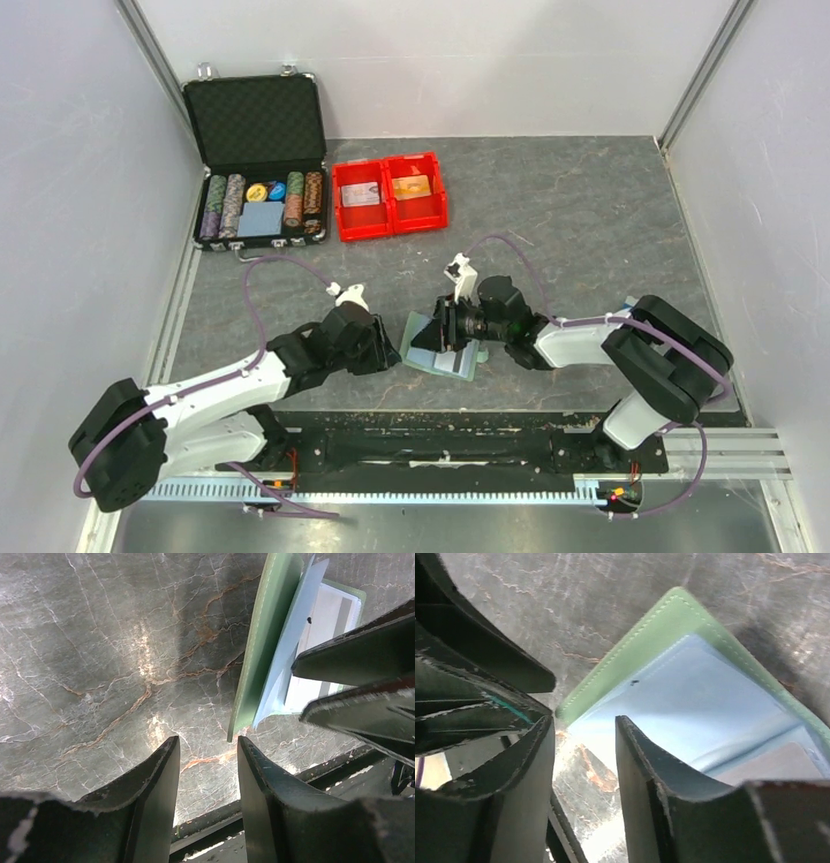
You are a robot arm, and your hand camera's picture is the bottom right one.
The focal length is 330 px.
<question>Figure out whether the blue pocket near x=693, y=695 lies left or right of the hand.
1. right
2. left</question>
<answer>1</answer>
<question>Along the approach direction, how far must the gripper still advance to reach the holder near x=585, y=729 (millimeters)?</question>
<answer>12 mm</answer>
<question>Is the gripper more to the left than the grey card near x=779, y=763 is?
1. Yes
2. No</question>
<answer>1</answer>
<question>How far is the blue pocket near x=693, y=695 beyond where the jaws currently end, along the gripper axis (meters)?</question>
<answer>0.007 m</answer>
